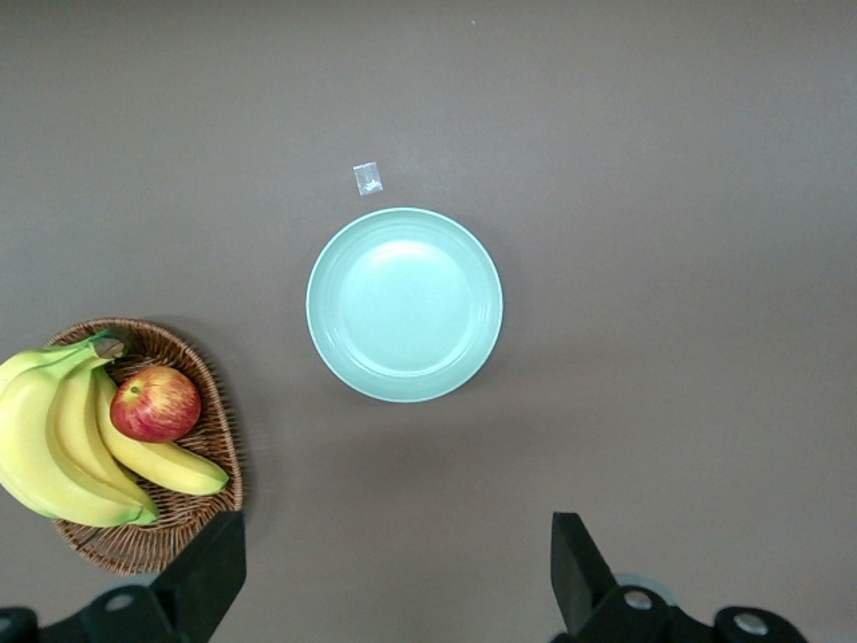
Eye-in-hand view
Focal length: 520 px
- left or right from the gripper to the small pale scrap: left
- camera depth of the mint-green plate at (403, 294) (millimetres): 542
- the small pale scrap depth from viewpoint (millimetres): 532
